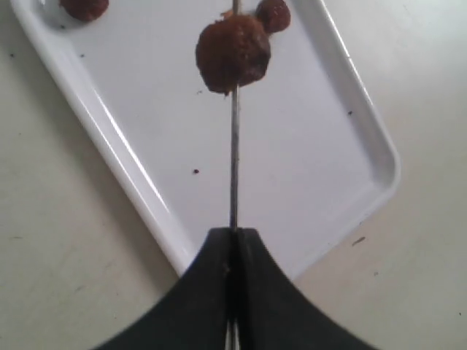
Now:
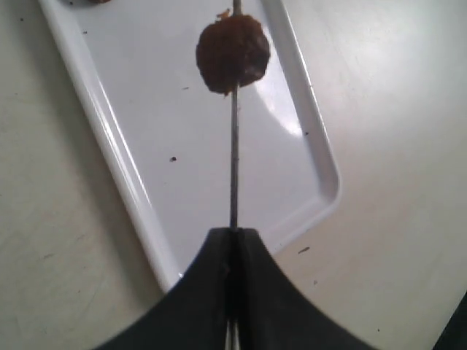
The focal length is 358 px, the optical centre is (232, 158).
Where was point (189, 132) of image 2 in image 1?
[208, 137]
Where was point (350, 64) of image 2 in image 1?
[399, 16]
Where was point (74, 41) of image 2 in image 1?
[69, 66]
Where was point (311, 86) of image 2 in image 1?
[349, 57]
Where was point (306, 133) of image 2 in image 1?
[350, 113]
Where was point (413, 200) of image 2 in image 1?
out of view
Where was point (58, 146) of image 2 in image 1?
[72, 178]
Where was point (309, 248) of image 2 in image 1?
[364, 238]
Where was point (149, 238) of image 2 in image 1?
[178, 258]
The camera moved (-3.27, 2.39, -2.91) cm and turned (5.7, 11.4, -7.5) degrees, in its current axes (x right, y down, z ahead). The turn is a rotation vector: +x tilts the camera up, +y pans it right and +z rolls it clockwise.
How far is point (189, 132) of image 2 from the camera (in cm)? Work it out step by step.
Match in image 1: (208, 137)
Lens distortion: small
Without the rotation = (208, 137) rotated by (-5.7, -11.4, 7.5) degrees = (135, 165)
Parallax in x = 135 - 189 = -54 px
Pixels from centre = 135 - 232 = -97 px
Depth = (focal length · move right - pixels from centre · move ahead) / parallax = (358 · (-3.27) - (-97) · (-2.91)) / (-54) = (-1170.66 - 282.27) / (-54) = -1452.93 / (-54) = 26.9 cm
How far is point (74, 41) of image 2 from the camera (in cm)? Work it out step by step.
Match in image 1: (69, 66)
Lens distortion: small
Without the rotation = (69, 66) rotated by (-5.7, -11.4, 7.5) degrees = (-8, 68)
Parallax in x = -8 - 74 = -82 px
Pixels from centre = -8 - 232 = -240 px
Depth = (focal length · move right - pixels from centre · move ahead) / parallax = (358 · (-3.27) - (-240) · (-2.91)) / (-82) = (-1170.66 - 698.4) / (-82) = -1869.06 / (-82) = 22.8 cm
